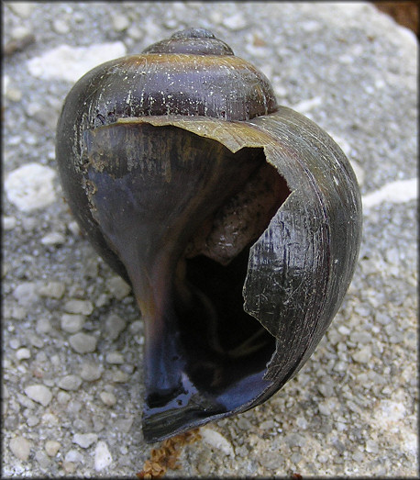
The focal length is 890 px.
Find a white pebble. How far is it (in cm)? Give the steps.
Location: (73, 61)
Edges: (28, 70), (125, 49)
Apparent size = √((125 − 28)² + (70 − 49)²) = 99 px
Physical size ≈ 1.6 cm
Depth = focal length × physical size / apparent size = 890 × 1.6 / 99 = 14.4 cm
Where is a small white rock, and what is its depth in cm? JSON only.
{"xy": [30, 186], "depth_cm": 13.3}
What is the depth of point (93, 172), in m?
0.11
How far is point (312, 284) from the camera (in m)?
0.10
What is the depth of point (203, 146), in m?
0.11
